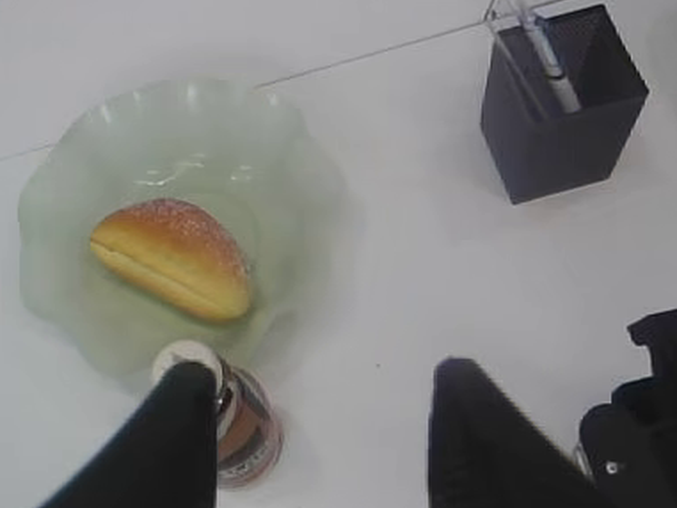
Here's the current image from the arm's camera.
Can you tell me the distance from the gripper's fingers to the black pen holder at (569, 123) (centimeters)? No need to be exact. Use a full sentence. The black pen holder at (569, 123) sits 44 cm from the gripper's fingertips.
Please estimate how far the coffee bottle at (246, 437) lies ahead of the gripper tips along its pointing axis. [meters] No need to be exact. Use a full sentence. Along the gripper's pointing direction, the coffee bottle at (246, 437) lies ahead of the fingertips by 0.28 m.
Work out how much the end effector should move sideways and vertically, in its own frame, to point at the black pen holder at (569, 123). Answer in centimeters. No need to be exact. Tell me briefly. You'd move 15 cm to the right and 8 cm down.
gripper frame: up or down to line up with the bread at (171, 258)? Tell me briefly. It's down.
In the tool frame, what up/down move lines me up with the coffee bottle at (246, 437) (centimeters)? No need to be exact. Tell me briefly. Move 21 cm down.
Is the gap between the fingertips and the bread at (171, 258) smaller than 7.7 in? no
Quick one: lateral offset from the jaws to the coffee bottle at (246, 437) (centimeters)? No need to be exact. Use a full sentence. Measured sideways from the fingers, the position of the coffee bottle at (246, 437) is 4 cm to the left.
